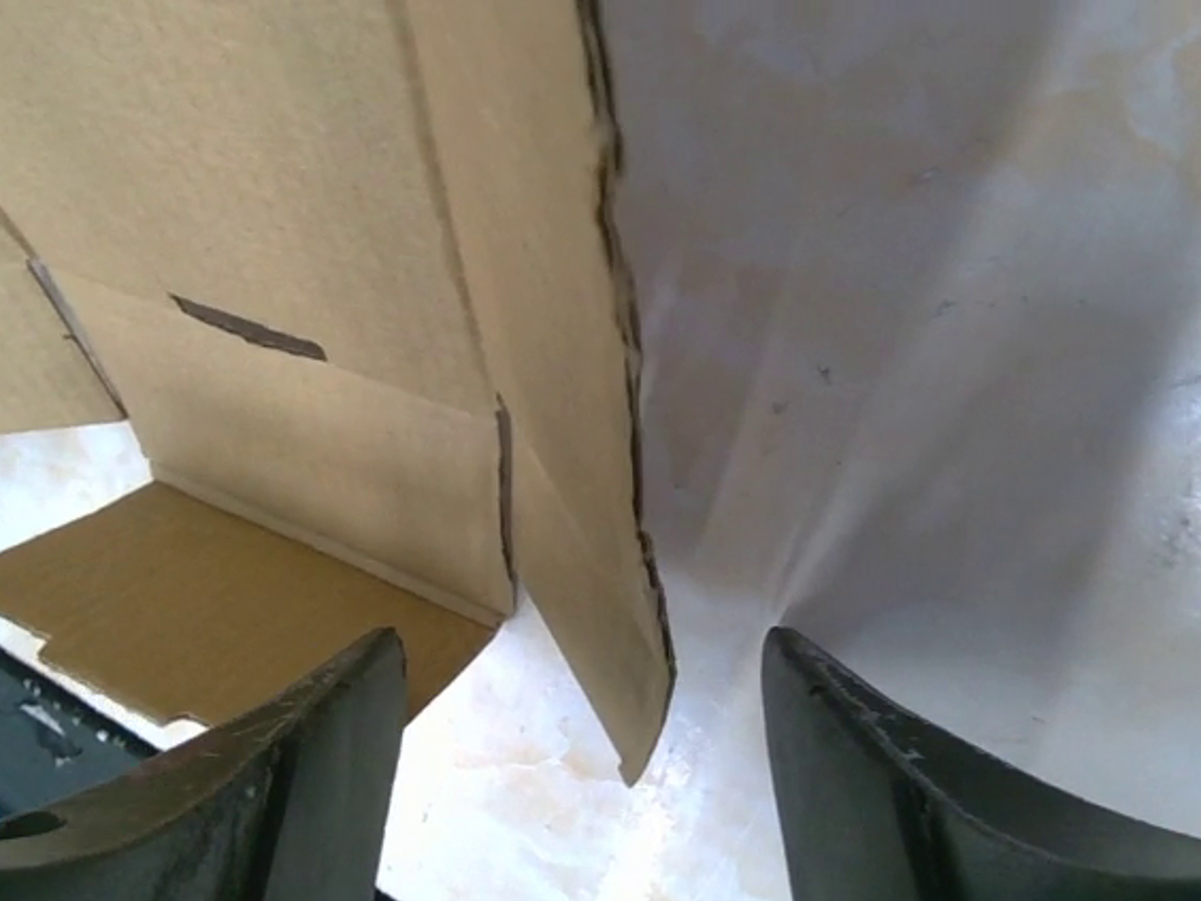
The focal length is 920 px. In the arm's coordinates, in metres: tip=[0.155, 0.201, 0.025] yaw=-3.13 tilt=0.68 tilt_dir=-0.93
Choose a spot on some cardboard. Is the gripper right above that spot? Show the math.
Cardboard: pixel (209, 218)
Where the gripper would land: (614, 615)
Error right in the image ≈ -0.052 m
Error up in the image ≈ 0.066 m
Image right, in the arm's axes = (cos(yaw), sin(yaw)) = (cos(-3.13), sin(-3.13)) = (-1.000, -0.012)
Image up, in the arm's axes = (-sin(yaw), cos(yaw)) = (0.012, -1.000)
Move = error right × image right + error up × image up = -0.052 × (-1.000, -0.012) + 0.066 × (0.012, -1.000) = (0.053, -0.065) m
New position = tip + move = (0.155, 0.201) + (0.053, -0.065) = (0.208, 0.136) m
Distance to move = √(0.053² + (-0.065)²) = 0.084 m
Lined up (within 0.02 m)? 0.084 ≥ 0.02, so no
